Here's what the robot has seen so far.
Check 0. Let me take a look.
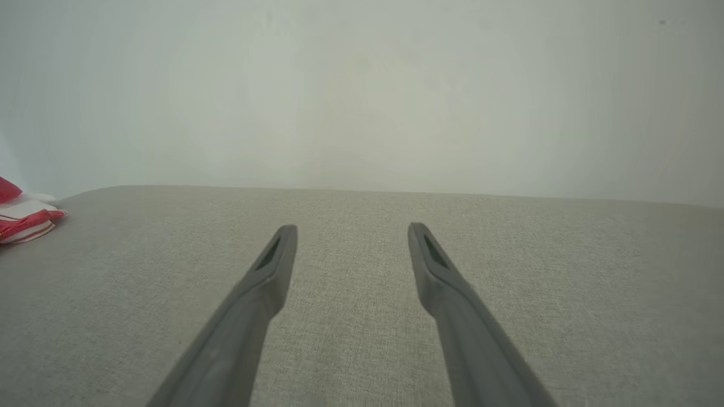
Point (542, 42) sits 38.8 centimeters from the camera.
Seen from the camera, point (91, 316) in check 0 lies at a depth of 20.2 centimeters.
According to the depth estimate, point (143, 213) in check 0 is 35.2 centimeters from the camera.
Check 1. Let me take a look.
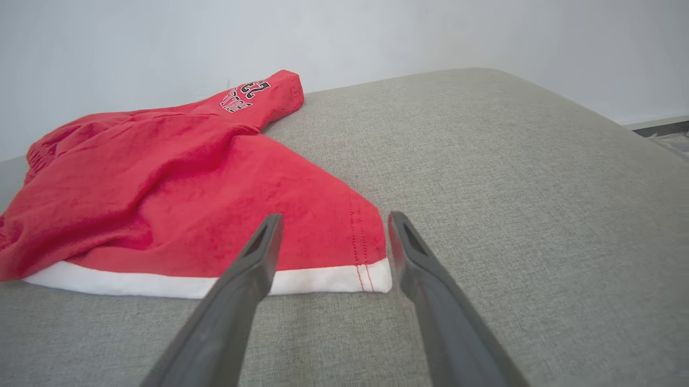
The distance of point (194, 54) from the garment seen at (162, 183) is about 43.6 centimeters.
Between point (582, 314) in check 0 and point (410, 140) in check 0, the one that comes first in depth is point (582, 314) in check 0.
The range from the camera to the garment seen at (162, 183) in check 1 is 19.7 centimeters.
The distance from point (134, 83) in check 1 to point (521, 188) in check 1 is 68.0 centimeters.
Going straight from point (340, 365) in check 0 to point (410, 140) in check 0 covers 41.9 centimeters.
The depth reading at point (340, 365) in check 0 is 16.1 centimeters.
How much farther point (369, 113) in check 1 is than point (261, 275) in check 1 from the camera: 21.4 centimeters.
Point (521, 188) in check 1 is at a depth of 18.8 centimeters.
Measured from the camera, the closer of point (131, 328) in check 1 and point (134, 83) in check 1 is point (131, 328) in check 1.
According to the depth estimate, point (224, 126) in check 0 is 56.4 centimeters from the camera.
